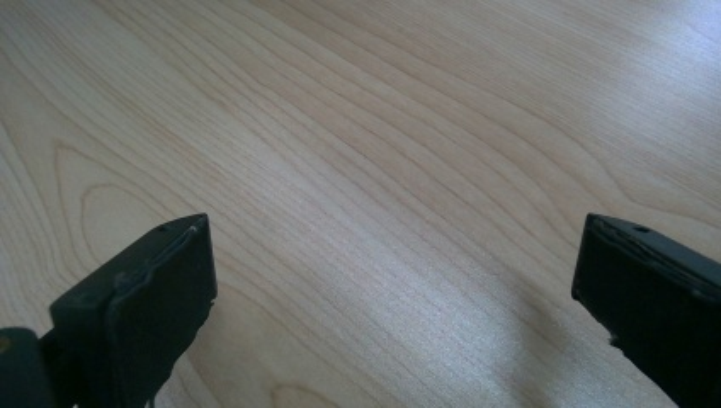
Is the point at 162,349 farther from the camera than the point at 556,175, or is it the other way around? -> Looks like the point at 556,175.
What's the range from the camera to the point at 221,104? -> That's 154 mm.
When you look at this picture and think about how far things are from the camera, which would you say is nearer, the point at 193,123 or the point at 332,257? -> It looks like the point at 332,257 is nearer.
Estimate the camera's range to the point at 295,284. -> Somewhere near 114 mm.
what depth is the point at 497,296 at -> Roughly 110 mm.
